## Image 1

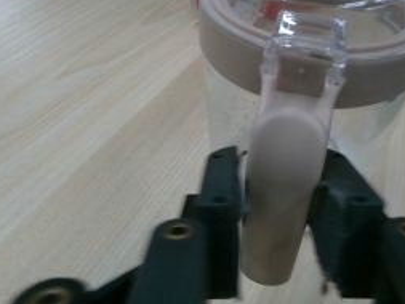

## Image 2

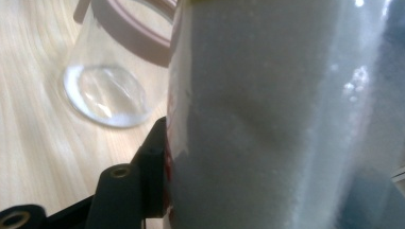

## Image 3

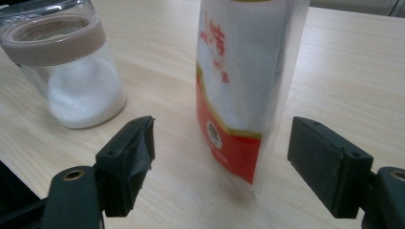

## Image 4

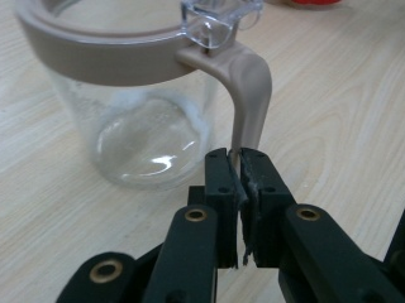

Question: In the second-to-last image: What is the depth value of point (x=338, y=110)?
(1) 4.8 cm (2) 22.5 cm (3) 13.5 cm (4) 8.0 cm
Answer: (2) 22.5 cm

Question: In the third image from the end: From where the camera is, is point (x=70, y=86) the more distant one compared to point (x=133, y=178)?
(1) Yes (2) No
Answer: (1) Yes

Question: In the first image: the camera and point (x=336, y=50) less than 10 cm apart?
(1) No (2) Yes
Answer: (2) Yes

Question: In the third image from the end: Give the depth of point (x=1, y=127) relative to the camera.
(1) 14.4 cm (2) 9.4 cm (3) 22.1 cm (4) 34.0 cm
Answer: (1) 14.4 cm

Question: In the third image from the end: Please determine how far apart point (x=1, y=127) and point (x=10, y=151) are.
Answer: 1.7 cm

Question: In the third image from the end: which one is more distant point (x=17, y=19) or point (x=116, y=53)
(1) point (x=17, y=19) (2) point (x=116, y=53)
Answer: (1) point (x=17, y=19)

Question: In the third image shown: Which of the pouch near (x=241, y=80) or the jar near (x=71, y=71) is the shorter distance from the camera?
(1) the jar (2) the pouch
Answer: (2) the pouch

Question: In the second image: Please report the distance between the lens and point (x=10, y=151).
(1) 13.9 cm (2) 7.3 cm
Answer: (1) 13.9 cm

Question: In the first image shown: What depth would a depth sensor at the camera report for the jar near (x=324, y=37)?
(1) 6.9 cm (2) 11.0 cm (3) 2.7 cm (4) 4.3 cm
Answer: (1) 6.9 cm

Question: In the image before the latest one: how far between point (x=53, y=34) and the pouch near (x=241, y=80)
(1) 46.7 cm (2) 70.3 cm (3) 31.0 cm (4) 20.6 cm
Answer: (4) 20.6 cm

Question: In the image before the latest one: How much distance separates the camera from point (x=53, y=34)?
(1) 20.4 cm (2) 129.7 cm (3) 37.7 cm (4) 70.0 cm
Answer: (1) 20.4 cm

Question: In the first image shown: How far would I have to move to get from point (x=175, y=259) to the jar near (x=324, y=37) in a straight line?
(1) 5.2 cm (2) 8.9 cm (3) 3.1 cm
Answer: (1) 5.2 cm

